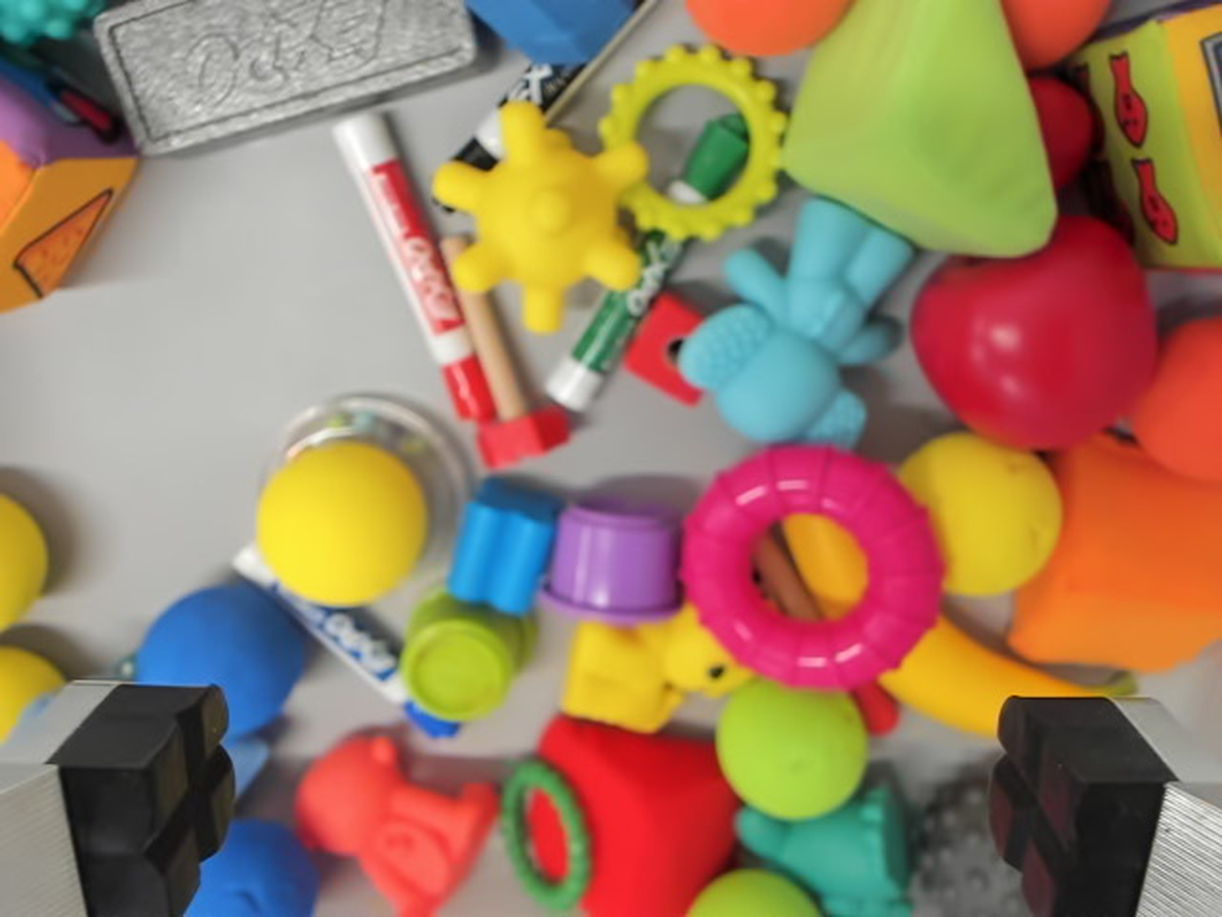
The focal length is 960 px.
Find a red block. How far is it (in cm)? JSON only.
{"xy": [650, 812], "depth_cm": 39.5}
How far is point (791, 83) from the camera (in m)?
0.356
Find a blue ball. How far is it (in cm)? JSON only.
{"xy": [224, 656], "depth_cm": 37.8}
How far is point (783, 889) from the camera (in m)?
0.406
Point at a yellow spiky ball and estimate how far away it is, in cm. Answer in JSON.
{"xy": [545, 211], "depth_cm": 30.6}
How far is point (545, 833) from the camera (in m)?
0.437
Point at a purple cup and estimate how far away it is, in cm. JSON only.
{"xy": [615, 558], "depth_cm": 36.6}
